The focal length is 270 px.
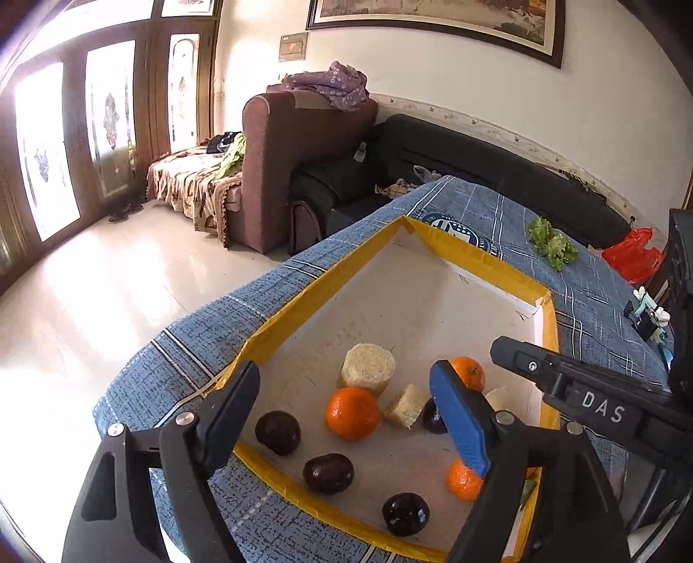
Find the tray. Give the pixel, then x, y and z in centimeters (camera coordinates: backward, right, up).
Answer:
(477, 256), at (-31.2, 17.0, 4.5)

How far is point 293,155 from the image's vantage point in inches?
47.99

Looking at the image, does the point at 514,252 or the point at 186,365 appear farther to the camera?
the point at 514,252

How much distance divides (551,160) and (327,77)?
140.9cm

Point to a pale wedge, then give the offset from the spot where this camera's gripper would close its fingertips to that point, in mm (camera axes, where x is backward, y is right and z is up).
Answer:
(405,406), offset (-30, 40, -41)

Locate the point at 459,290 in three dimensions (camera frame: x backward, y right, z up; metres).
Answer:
(-0.301, 0.138, 0.001)

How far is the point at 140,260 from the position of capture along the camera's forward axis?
1391mm

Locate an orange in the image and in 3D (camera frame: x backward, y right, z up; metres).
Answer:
[352,414], at (-0.149, 0.004, -0.074)

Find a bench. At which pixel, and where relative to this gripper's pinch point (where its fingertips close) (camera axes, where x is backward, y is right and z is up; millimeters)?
[182,347], offset (-53, -132, -10)

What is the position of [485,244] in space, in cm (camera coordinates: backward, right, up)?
(-38.9, 22.9, 7.7)

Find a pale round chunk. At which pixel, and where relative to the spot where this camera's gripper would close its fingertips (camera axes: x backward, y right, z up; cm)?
[367,368], offset (-4.3, 1.5, -1.7)

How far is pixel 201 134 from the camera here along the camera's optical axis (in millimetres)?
2354

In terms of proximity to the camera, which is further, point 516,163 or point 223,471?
point 516,163

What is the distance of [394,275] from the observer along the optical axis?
0.982 feet

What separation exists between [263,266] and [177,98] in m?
2.333

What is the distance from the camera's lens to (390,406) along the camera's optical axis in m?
0.171

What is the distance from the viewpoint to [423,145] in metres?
1.392

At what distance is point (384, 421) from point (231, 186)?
4.934 feet

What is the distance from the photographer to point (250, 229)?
1.431 m

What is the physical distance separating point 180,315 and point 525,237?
4.574ft

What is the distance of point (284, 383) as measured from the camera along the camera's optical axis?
18.5cm

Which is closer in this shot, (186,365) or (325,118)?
(186,365)
